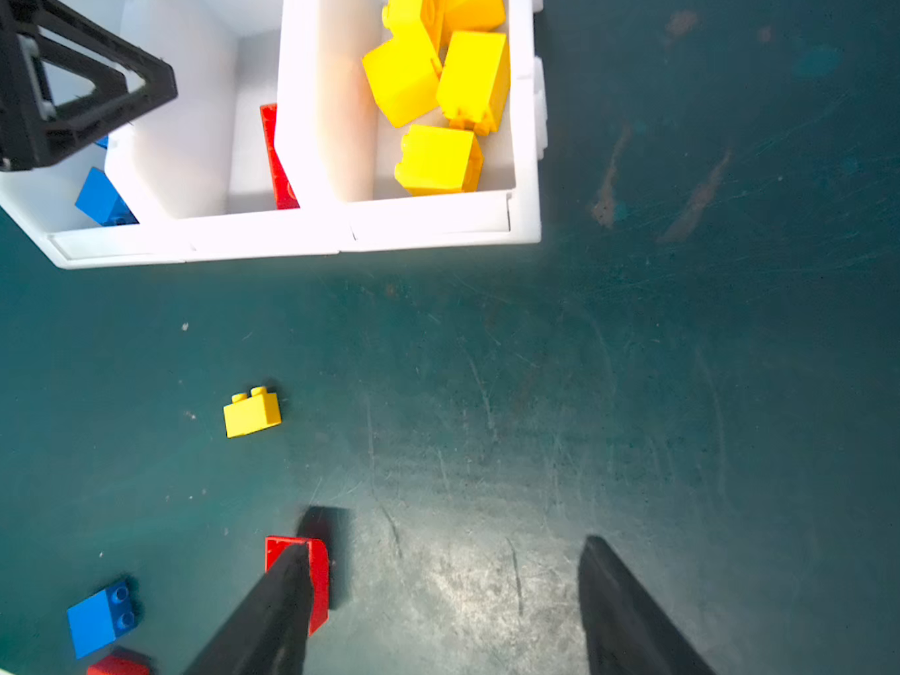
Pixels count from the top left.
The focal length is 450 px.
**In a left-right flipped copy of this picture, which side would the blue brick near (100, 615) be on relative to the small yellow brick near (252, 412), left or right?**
right

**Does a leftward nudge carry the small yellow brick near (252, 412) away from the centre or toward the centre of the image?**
away from the centre

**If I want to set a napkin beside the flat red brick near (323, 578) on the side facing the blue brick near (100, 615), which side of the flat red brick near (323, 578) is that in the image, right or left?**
left

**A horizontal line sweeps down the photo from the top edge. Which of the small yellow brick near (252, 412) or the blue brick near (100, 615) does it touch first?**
the small yellow brick

